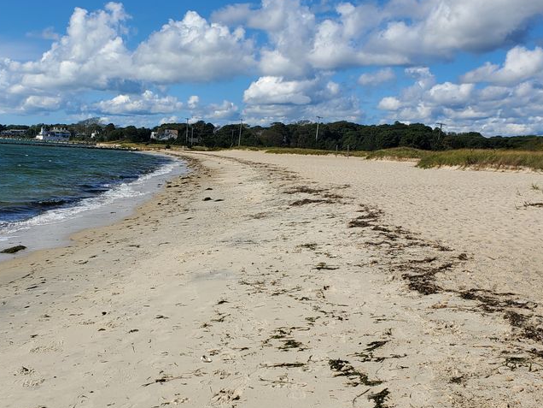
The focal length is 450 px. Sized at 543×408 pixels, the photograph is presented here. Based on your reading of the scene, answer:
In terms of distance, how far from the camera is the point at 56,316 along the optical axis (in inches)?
210

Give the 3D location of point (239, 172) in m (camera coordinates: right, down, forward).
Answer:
(-2.60, -2.38, 34.51)

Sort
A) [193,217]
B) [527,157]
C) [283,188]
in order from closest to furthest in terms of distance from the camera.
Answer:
[193,217], [283,188], [527,157]

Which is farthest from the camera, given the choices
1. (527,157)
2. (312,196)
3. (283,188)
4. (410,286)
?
(527,157)

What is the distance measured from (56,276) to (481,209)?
10.4 meters

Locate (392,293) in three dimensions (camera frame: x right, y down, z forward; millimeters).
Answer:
(1438, 1107, 5688)

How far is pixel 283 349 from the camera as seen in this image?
4.21 meters

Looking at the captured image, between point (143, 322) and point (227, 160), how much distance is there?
5247 centimetres

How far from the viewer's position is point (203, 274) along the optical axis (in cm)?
684

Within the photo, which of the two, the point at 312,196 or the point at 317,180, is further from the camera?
the point at 317,180

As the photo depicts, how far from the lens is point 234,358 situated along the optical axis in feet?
13.2

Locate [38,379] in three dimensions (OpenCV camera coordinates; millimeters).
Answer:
(-2097, 1583, 3705)

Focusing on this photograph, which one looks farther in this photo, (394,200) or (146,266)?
(394,200)

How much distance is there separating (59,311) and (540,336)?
5354mm

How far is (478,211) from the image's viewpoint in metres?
12.1

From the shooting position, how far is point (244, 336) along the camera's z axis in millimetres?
4509

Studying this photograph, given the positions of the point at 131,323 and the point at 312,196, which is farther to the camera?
the point at 312,196

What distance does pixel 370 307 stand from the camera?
5.26 m

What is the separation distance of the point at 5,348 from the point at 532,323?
5429 mm

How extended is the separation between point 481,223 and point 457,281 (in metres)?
4.67

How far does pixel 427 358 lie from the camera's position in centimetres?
402

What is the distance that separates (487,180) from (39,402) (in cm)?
2210

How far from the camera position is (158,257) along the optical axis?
8349 millimetres
